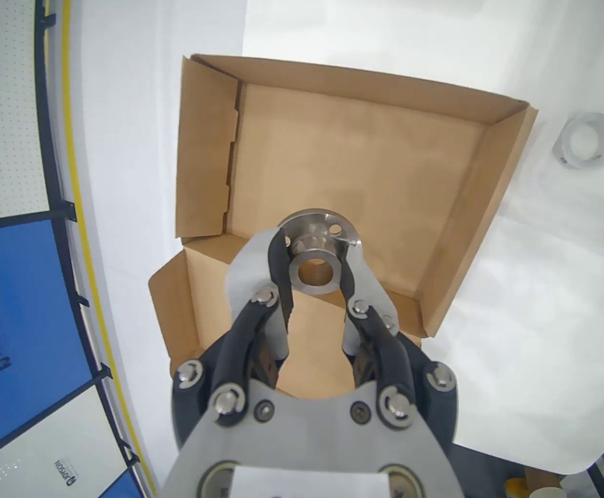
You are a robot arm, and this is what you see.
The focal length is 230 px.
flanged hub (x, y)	[313, 274]
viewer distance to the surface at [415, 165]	0.242 m
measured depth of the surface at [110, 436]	1.831 m
